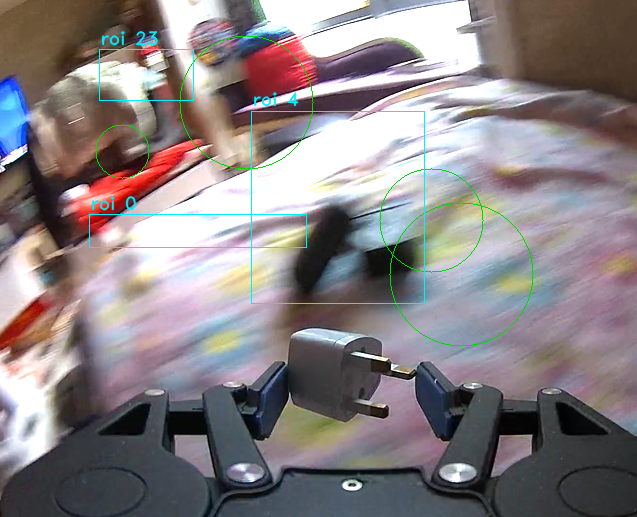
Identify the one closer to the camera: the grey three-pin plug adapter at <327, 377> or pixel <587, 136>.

The grey three-pin plug adapter at <327, 377>

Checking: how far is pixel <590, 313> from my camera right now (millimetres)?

174 mm

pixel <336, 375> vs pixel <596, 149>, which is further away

Pixel <596, 149>

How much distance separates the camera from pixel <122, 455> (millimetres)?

56 mm

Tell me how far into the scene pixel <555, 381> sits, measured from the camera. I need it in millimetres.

155 mm

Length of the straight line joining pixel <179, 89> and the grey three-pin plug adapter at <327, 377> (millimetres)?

2657 mm

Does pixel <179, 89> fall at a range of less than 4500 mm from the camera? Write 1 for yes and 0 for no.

1

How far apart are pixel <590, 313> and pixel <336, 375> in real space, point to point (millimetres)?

167 mm

